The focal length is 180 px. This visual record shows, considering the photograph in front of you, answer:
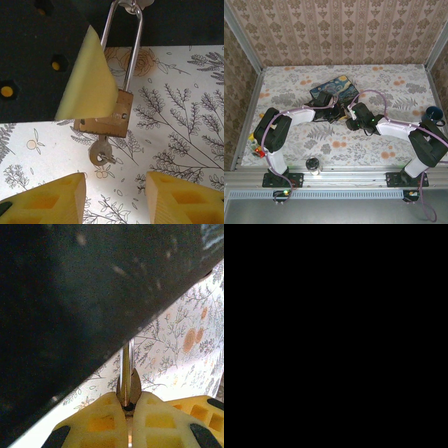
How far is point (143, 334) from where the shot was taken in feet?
0.588

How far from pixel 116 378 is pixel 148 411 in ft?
0.322

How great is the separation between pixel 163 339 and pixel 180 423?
0.157 metres

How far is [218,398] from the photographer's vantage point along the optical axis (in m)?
0.605

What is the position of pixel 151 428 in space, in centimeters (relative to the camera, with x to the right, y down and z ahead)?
(1.4, 3.2, 6.2)

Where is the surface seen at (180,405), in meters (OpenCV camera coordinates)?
(0.048, 0.049, 0.124)

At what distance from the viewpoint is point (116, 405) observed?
0.080 meters

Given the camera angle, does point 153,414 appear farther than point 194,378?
No

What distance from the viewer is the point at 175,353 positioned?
247 mm

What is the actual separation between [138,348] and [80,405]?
0.075 m

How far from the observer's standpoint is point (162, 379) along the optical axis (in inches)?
9.53

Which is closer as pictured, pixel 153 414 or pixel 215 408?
pixel 153 414

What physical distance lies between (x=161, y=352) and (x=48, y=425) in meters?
0.142

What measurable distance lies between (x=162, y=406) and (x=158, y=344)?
138 millimetres

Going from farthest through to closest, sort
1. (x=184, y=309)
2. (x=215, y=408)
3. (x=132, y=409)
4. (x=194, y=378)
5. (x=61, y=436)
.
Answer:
(x=194, y=378), (x=184, y=309), (x=215, y=408), (x=132, y=409), (x=61, y=436)

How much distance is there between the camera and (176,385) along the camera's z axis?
0.933 feet

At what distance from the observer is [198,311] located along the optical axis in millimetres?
264

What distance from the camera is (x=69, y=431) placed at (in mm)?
64

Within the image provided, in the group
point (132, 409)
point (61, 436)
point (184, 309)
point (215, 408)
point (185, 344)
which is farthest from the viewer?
point (185, 344)

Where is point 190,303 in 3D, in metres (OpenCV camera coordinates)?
(0.105, -0.043, 0.236)

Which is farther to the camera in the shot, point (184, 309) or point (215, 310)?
point (215, 310)

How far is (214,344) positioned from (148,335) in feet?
0.889

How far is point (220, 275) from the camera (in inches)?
11.46
